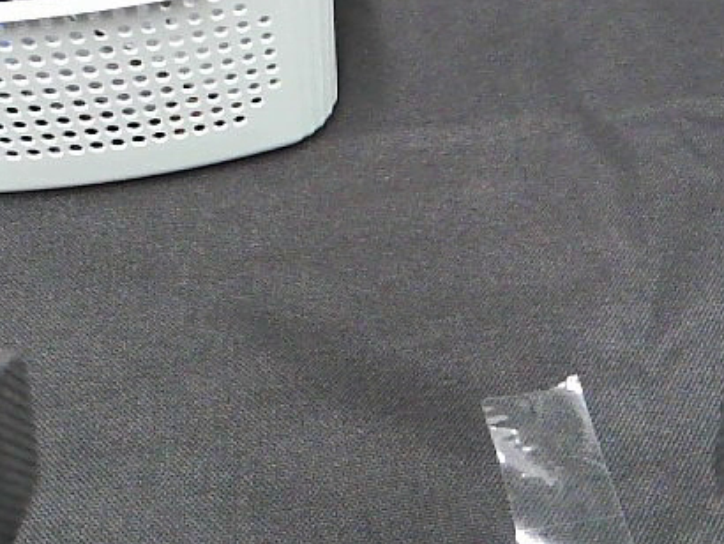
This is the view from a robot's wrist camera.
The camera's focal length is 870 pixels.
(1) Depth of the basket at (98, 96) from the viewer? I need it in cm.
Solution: 40.6
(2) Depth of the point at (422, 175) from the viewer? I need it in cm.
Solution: 45.9
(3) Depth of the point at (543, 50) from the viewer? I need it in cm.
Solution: 50.7
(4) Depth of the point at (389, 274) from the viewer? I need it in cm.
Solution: 42.5
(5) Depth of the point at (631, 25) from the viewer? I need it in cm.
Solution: 51.6
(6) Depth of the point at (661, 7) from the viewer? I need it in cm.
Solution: 52.4
